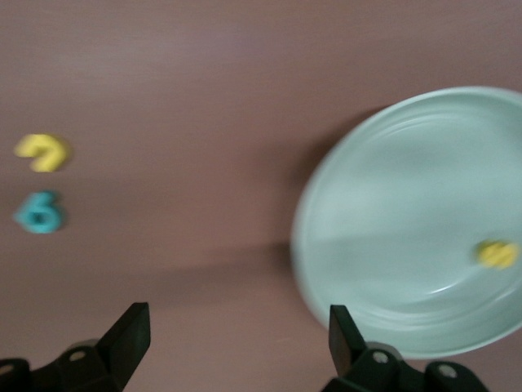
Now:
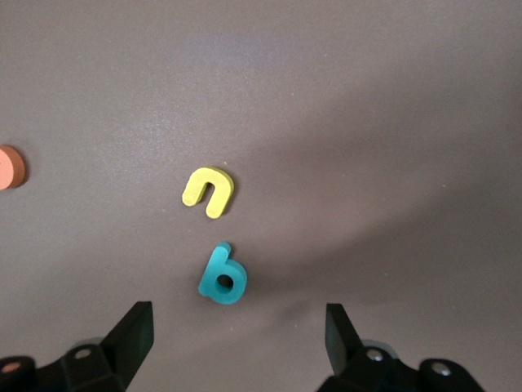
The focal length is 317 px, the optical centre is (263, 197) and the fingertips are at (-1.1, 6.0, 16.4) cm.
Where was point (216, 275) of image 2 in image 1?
[31, 211]
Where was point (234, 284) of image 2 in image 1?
[46, 220]
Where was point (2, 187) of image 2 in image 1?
out of view
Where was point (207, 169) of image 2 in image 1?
[45, 137]
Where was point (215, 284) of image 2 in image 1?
[29, 217]
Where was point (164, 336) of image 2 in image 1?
out of view
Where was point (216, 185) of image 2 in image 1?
[51, 150]
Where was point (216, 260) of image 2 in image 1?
[36, 201]
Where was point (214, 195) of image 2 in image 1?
[47, 157]
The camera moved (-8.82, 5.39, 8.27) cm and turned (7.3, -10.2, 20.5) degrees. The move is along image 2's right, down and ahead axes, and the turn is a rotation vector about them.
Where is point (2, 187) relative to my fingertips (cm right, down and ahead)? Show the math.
Same point in image 1: out of view, so can't triangulate
Depth ≈ 17.9 cm
Right of the camera ≈ -14.9 cm
Down from the camera ≈ -0.6 cm
From the fingertips = (right, down, depth) − fingertips = (-14.9, -0.6, 17.9) − (-1.1, 6.0, 16.4) = (-13.8, -6.6, 1.5) cm
If I closed now, would that point be between the fingertips? no
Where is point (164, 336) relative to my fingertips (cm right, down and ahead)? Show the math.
Same point in image 1: out of view, so can't triangulate
Depth ≈ 19.6 cm
Right of the camera = (x − centre x) × depth ÷ focal length = (164 − 263) × 19.6 ÷ 317 = -6.1 cm
Down from the camera = (y − centre y) × depth ÷ focal length = (336 − 197) × 19.6 ÷ 317 = 8.6 cm
From the fingertips = (right, down, depth) − fingertips = (-6.1, 8.6, 19.6) − (-1.1, 6.0, 16.4) = (-5.0, 2.6, 3.2) cm
If I closed now, would that point be between the fingertips? no
